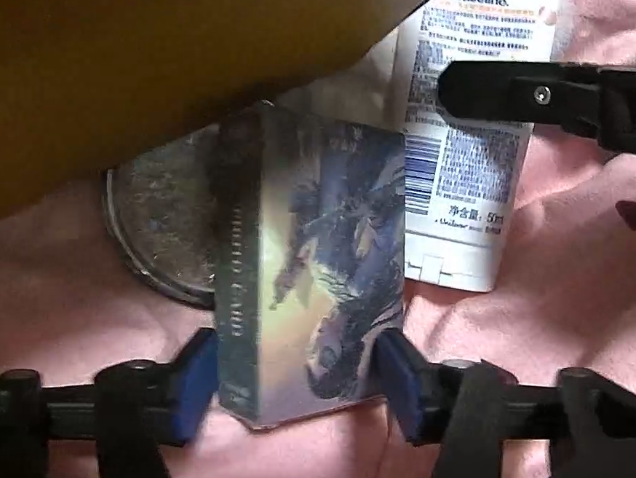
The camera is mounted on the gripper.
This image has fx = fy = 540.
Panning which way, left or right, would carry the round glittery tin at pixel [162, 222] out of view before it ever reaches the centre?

right

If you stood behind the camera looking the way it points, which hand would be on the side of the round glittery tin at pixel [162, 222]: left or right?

left

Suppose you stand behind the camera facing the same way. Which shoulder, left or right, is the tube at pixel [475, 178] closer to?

right

